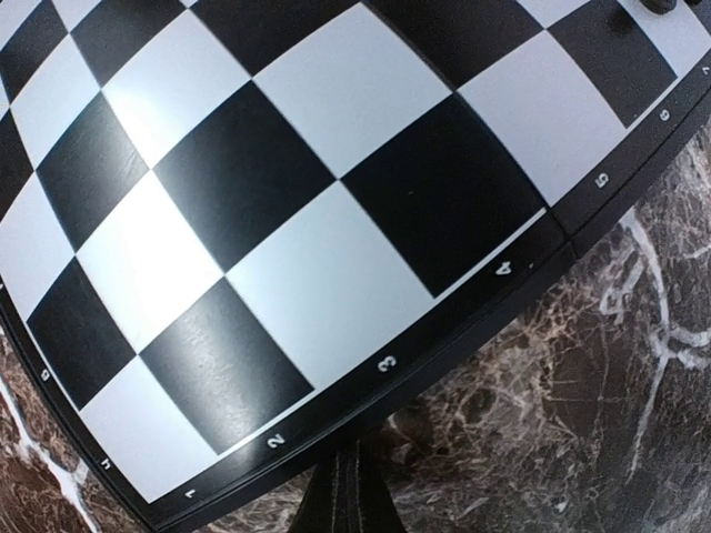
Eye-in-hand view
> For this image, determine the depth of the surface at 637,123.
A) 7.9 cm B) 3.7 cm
A) 7.9 cm
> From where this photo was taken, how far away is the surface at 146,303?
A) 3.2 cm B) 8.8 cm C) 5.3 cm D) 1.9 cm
B) 8.8 cm
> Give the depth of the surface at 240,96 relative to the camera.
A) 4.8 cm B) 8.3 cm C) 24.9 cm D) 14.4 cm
B) 8.3 cm
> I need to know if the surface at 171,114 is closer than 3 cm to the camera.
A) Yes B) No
B) No
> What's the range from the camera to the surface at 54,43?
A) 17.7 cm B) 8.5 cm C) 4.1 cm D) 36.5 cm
B) 8.5 cm
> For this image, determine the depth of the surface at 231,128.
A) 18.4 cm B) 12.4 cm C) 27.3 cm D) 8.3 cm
D) 8.3 cm
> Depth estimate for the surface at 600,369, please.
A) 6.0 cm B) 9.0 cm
B) 9.0 cm
